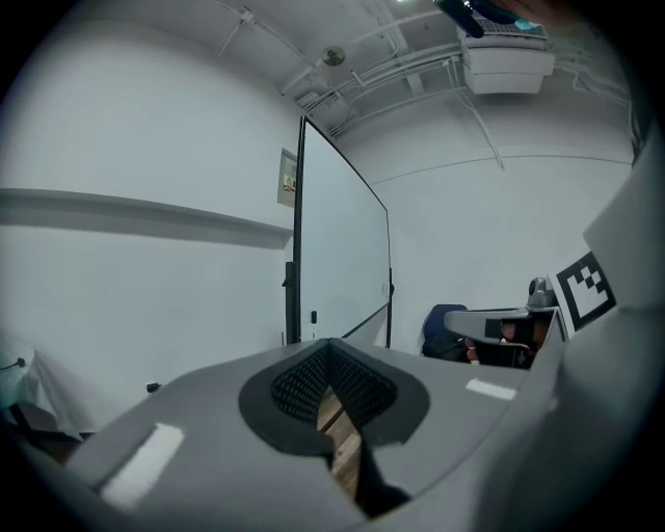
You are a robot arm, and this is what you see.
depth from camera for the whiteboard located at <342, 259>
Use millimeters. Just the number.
662

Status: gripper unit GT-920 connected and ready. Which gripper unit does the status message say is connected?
The connected gripper unit is GT-920.

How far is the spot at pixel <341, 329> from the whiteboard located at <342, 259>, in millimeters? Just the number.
303

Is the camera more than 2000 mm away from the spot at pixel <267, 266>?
No

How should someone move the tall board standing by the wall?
Hold it by the frame, slowly.

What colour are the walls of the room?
The walls are white.

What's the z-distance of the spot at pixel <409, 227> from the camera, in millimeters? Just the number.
1463

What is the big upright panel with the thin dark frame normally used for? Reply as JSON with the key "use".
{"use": "writing and drawing with dry-erase markers"}

